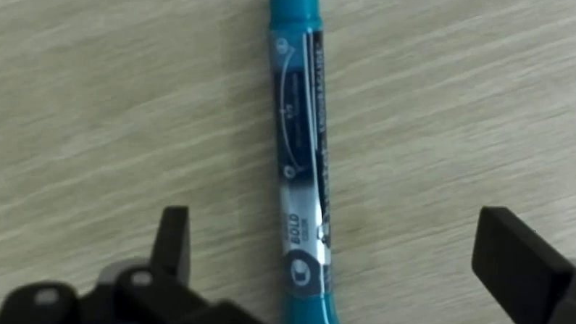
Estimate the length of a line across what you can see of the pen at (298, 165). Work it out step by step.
Real size ~ 1.5 cm
Edges: (278, 167), (327, 164)
Size in pixels = sqrt((327 - 278)**2 + (167 - 164)**2) = 49 px
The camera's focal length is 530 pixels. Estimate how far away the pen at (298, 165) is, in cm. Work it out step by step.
Depth = focal length * real size / size in pixels = 530 * 1.5 / 49 = 16.2 cm
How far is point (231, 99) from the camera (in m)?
0.166
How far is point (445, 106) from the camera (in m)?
0.172
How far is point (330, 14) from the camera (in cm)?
16.0
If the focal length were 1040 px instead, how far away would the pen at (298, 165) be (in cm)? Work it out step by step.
Depth = focal length * real size / size in pixels = 1040 * 1.5 / 49 = 31.8 cm
